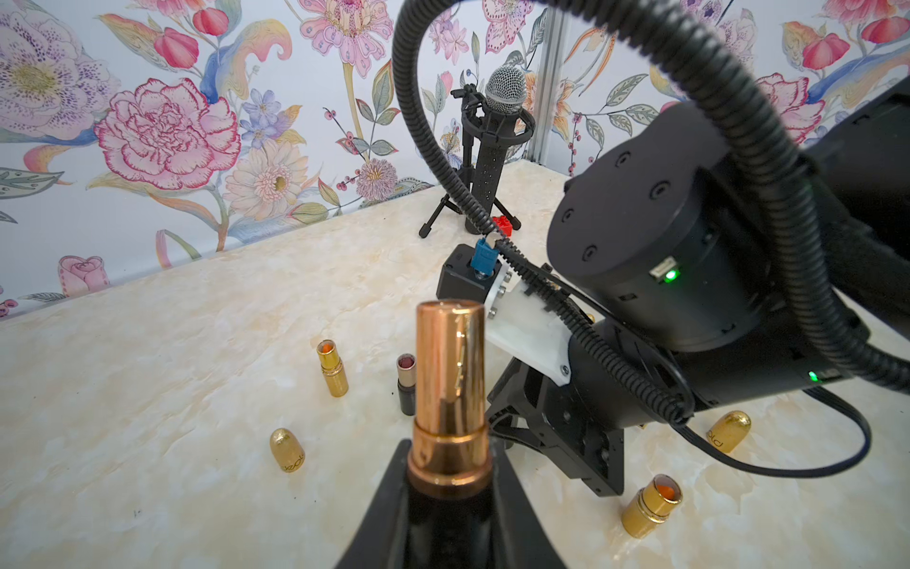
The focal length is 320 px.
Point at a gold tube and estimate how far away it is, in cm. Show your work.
Location: (450, 463)
Opposite edges: (416, 399), (483, 399)
Size in the image = 483 - 416 = 67 px
Actual size ≈ 1.5 cm
Distance = focal length · actual size / size in the image = 320 · 1.5 / 67 = 7.2 cm
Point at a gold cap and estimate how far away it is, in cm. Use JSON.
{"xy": [289, 453], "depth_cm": 25.1}
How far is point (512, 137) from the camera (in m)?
0.397
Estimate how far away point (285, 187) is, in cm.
55.1
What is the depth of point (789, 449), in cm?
27.7
